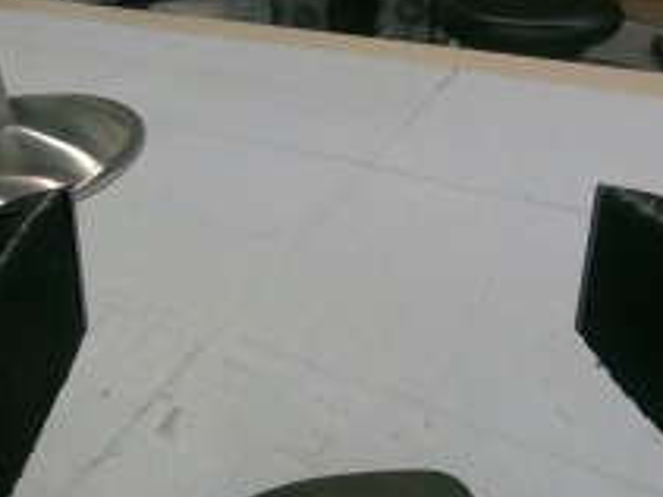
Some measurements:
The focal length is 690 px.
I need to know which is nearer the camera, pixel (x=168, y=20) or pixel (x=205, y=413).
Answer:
pixel (x=205, y=413)
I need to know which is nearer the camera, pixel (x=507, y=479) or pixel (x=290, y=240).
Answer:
pixel (x=507, y=479)
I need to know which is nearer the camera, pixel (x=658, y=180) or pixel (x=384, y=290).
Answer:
pixel (x=384, y=290)
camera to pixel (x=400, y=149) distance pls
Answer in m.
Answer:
0.332 m
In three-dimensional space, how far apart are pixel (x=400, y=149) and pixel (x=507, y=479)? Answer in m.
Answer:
0.182 m
